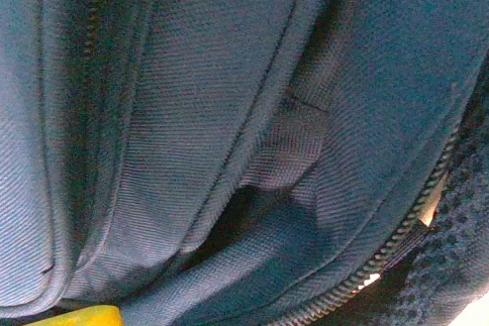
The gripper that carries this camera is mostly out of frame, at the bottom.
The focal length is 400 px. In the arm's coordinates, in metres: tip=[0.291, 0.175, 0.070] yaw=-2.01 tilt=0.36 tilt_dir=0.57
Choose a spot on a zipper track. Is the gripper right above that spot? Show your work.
Zipper track: pixel (325, 303)
Going straight down, the gripper lands at: (304, 320)
Error right in the picture ~ 0.004 m
Error up in the picture ~ 0.005 m
Picture right, in the arm's axes = (cos(yaw), sin(yaw)) = (cos(-2.01), sin(-2.01)) = (-0.425, -0.905)
Picture up, in the arm's axes = (-sin(yaw), cos(yaw)) = (0.905, -0.425)
Move = error right * picture right + error up * picture up = 0.004 * (-0.425, -0.905) + 0.005 * (0.905, -0.425) = (0.003, -0.006) m
Target = tip + move = (0.291, 0.175) + (0.003, -0.006) = (0.294, 0.169) m
Length of the move = sqrt(0.003**2 + (-0.006)**2) = 0.007 m
Lined up (within 0.02 m)? 0.007 < 0.02, so yes
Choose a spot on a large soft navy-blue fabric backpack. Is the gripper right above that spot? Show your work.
Large soft navy-blue fabric backpack: pixel (232, 128)
Going straight down, the gripper lands at: (304, 320)
Error right in the picture ~ -0.017 m
Error up in the picture ~ 0.046 m
Picture right, in the arm's axes = (cos(yaw), sin(yaw)) = (cos(-2.01), sin(-2.01)) = (-0.425, -0.905)
Picture up, in the arm's axes = (-sin(yaw), cos(yaw)) = (0.905, -0.425)
Move = error right * picture right + error up * picture up = -0.017 * (-0.425, -0.905) + 0.046 * (0.905, -0.425) = (0.049, -0.004) m
Target = tip + move = (0.291, 0.175) + (0.049, -0.004) = (0.340, 0.171) m
Length of the move = sqrt(0.049**2 + (-0.004)**2) = 0.049 m
Lined up (within 0.02 m)? 0.049 >= 0.02, so no
